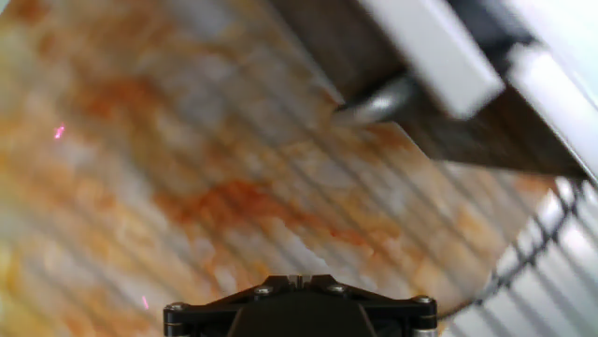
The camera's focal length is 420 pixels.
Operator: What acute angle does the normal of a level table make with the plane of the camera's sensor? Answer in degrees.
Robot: 83
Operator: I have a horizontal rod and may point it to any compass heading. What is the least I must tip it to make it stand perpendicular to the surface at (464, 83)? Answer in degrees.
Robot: 77
